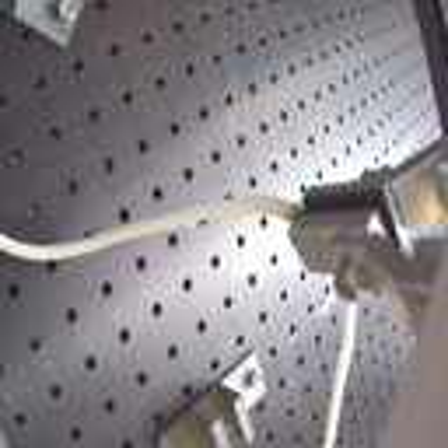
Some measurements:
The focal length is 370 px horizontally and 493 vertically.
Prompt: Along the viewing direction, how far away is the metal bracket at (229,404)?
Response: About 23.5 cm from the camera.

